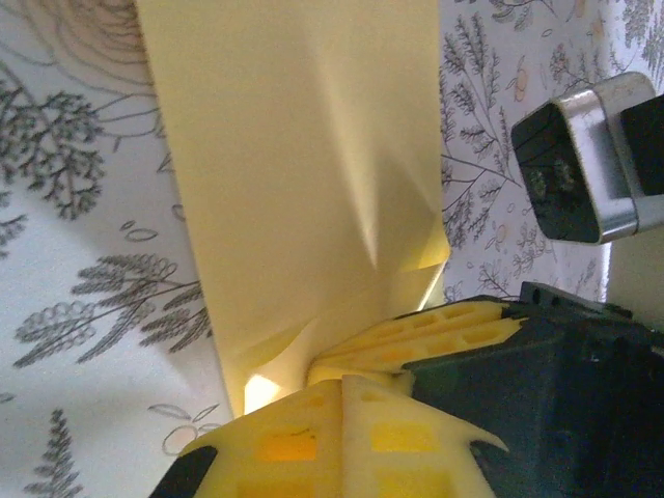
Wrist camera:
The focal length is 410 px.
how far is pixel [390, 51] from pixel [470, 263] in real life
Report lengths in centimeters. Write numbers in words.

Ten centimetres

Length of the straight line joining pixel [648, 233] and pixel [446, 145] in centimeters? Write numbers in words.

Seven centimetres

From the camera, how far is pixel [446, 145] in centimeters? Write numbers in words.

Fifteen centimetres

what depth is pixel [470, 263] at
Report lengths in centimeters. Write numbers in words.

Eighteen centimetres

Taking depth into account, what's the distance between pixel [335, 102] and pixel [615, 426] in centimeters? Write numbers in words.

Eleven centimetres

